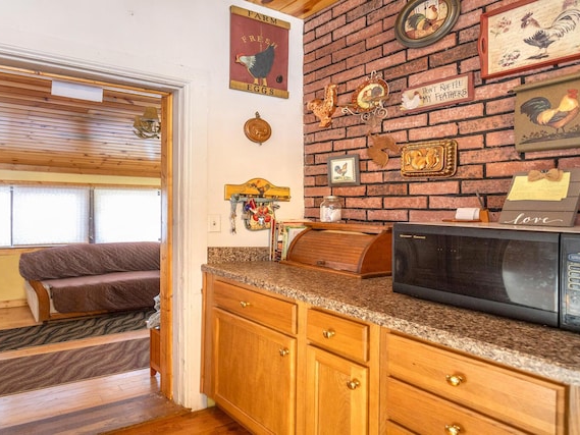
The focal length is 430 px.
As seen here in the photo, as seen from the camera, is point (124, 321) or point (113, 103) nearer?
point (113, 103)

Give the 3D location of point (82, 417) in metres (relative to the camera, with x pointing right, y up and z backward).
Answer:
(-1.12, -1.08, -2.28)

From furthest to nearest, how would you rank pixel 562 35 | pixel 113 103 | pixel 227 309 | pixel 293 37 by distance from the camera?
pixel 113 103, pixel 293 37, pixel 227 309, pixel 562 35

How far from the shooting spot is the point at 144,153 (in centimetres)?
500

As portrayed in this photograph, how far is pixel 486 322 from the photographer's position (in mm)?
1157

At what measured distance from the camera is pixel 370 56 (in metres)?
2.21

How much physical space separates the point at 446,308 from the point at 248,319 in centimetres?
95

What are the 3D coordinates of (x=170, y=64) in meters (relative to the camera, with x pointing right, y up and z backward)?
(-0.62, 0.79, -2.19)

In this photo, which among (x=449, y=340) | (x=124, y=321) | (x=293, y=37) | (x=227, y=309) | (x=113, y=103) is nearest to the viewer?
(x=449, y=340)

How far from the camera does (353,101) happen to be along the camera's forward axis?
7.42ft

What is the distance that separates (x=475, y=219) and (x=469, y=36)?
768mm

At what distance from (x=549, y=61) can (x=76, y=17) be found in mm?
1958

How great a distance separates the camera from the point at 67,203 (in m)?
5.56

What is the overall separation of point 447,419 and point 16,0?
2235 mm

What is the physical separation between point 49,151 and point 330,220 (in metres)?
3.79

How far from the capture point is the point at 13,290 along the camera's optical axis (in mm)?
5112

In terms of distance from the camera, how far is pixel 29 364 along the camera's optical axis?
10.3 ft

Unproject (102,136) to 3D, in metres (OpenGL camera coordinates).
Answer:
(-1.86, 0.81, -4.19)

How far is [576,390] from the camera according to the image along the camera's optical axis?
878 millimetres

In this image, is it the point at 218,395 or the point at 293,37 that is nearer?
the point at 218,395

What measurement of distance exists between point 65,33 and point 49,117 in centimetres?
190

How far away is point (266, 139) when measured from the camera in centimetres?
253

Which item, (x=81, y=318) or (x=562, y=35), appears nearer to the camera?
(x=562, y=35)
